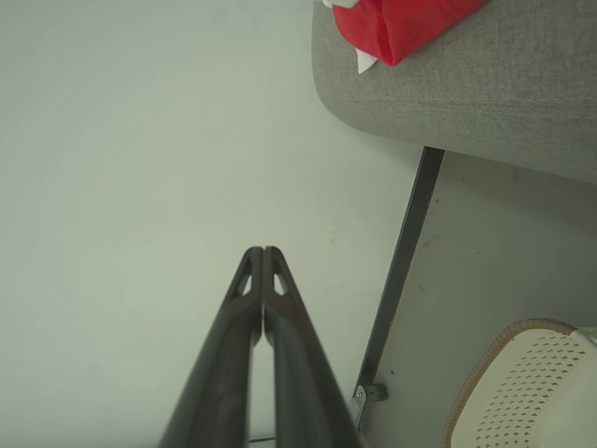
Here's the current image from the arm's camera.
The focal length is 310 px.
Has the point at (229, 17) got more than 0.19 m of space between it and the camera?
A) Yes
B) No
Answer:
A
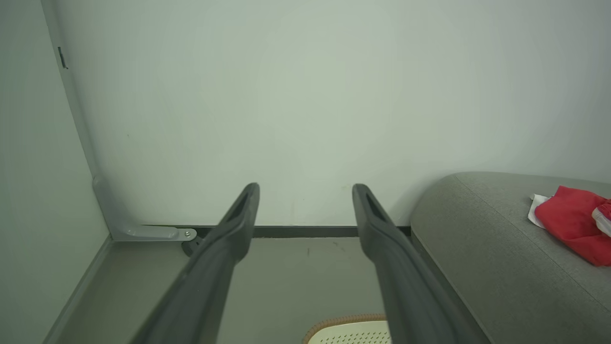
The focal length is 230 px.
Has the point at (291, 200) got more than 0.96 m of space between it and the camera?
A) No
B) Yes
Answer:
A
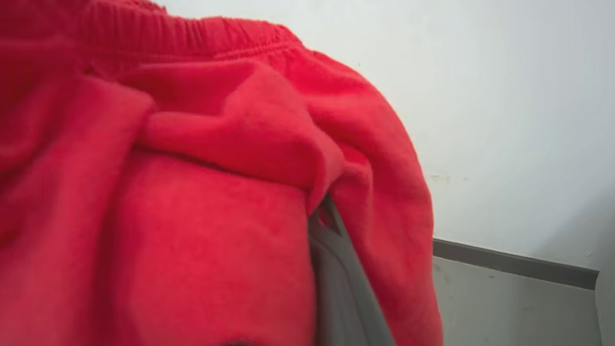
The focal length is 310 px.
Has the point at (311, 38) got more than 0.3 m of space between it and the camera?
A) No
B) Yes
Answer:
B
